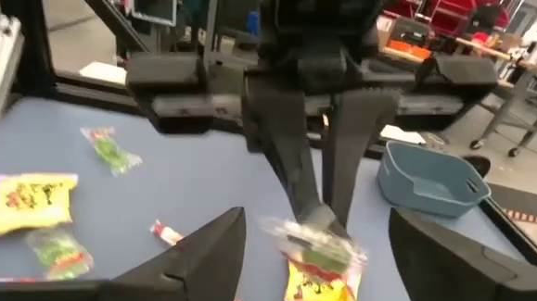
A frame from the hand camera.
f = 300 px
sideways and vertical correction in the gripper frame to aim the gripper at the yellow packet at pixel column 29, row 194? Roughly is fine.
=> left 25 cm / down 6 cm
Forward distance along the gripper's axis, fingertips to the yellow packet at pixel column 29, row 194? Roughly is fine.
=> 15 cm
